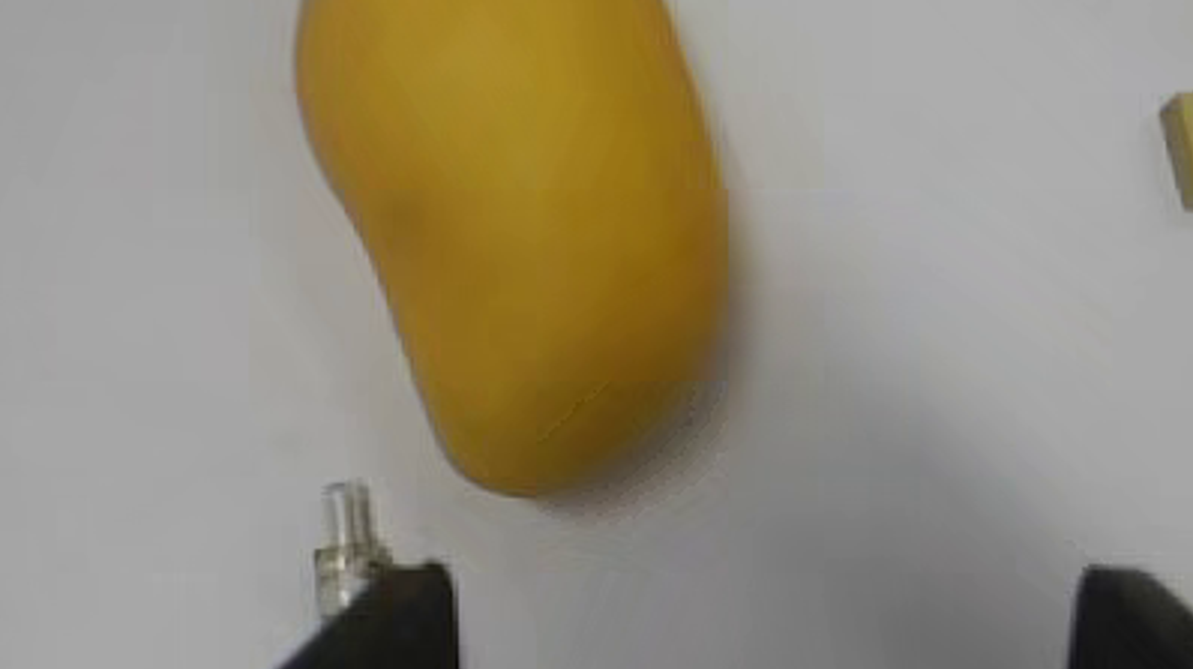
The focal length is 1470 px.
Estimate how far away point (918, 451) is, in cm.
27.2
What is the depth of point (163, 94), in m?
0.28
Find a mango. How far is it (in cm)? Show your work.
Position in the image: (505, 121)
Edge pixels: (350, 220), (689, 75)
Size in the image = √((689 − 350)² + (220 − 75)²) = 369 px
True size ≈ 6.2 cm
Distance from the camera = focal length × true size / size in the image = 1470 × 6.2 / 369 = 24.7 cm
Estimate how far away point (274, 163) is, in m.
0.28
